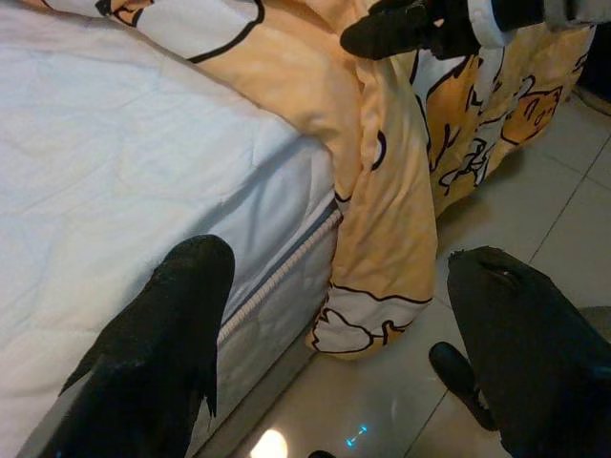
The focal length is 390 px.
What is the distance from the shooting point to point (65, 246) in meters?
0.291

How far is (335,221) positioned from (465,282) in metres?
0.316

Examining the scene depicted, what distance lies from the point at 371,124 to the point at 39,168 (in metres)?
0.277

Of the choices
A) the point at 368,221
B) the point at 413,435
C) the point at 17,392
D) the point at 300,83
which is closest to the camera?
the point at 17,392

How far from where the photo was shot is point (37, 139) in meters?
0.335

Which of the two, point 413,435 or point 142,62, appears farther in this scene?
point 413,435

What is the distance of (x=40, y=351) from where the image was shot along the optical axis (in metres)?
0.264

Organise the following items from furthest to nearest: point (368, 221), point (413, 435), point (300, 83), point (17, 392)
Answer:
point (413, 435)
point (368, 221)
point (300, 83)
point (17, 392)

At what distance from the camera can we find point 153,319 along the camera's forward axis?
64 mm

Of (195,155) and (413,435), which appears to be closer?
(195,155)

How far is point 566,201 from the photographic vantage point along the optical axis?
99.6cm

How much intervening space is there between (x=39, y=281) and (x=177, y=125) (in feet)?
0.532

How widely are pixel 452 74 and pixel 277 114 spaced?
0.209m

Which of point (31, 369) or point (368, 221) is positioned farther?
point (368, 221)

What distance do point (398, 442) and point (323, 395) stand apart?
0.173 meters

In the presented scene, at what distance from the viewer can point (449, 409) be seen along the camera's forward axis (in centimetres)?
79.8

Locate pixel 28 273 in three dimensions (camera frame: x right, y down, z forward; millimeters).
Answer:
(-202, 31, 281)

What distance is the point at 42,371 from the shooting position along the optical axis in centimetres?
26.4

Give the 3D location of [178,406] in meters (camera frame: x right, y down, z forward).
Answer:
(-0.023, 0.030, 0.067)

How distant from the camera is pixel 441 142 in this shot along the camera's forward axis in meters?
0.484

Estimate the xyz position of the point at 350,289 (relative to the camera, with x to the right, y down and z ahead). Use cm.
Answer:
(5.1, 7.1, 47.2)

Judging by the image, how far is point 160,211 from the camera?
0.998 feet

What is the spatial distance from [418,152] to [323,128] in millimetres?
99
